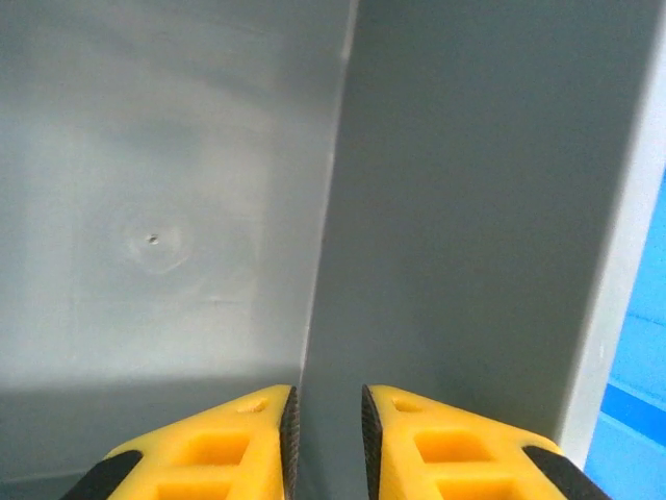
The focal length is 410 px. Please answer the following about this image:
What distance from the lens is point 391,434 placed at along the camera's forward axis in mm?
66

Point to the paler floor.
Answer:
(156, 240)

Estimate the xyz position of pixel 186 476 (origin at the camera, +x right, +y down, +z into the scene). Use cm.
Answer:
(-1.9, 3.1, 5.6)

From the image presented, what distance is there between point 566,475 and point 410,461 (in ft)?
0.068

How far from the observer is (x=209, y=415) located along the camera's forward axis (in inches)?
2.88

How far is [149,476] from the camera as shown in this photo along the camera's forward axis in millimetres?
55

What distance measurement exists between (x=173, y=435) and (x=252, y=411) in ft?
0.049

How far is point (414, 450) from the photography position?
0.203ft

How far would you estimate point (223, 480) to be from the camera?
0.055m

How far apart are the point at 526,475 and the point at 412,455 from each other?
0.015m

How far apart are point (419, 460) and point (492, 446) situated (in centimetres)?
1.3

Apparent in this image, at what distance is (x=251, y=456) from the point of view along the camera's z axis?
60 millimetres

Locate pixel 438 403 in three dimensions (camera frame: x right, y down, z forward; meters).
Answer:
(0.021, 0.028, 0.076)

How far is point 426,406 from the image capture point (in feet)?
0.248

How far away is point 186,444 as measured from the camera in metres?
0.066
